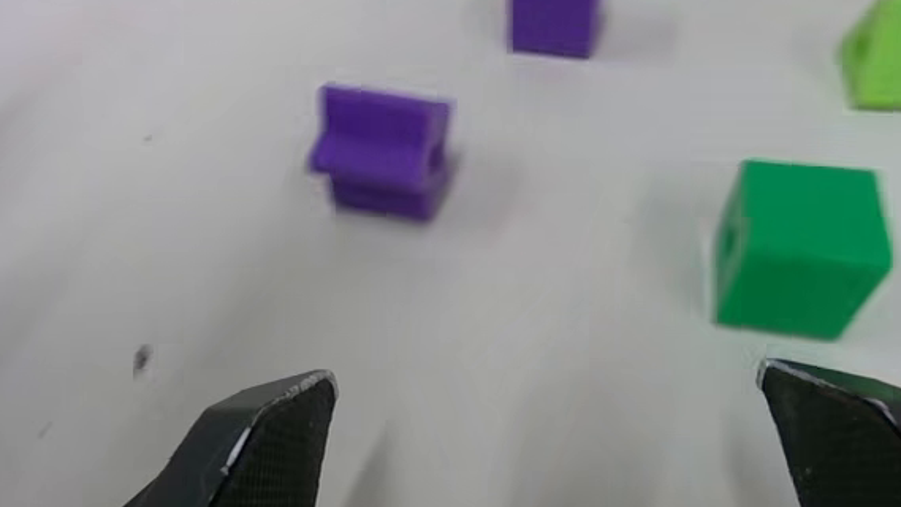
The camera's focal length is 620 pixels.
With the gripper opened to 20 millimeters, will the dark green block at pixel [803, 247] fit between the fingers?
No
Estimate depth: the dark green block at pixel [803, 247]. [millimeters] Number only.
125
